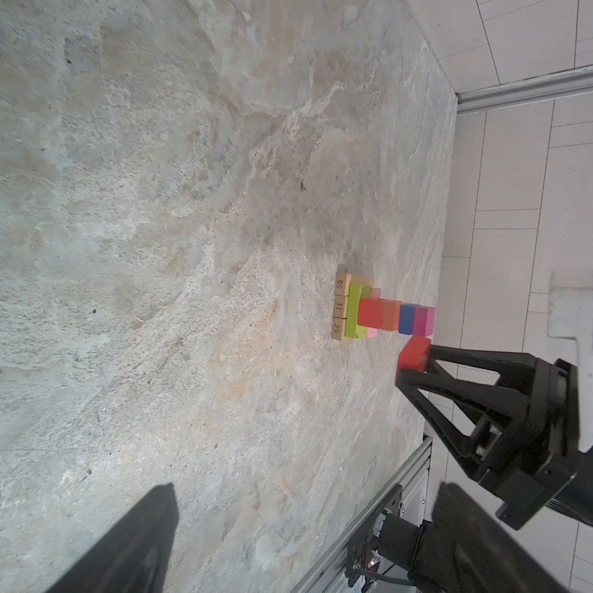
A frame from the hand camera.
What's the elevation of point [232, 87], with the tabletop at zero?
about 0.0 cm
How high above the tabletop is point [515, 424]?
about 20.4 cm
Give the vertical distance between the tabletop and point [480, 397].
about 18.4 cm
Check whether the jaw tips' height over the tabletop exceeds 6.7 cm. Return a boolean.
true
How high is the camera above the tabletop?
about 21.6 cm
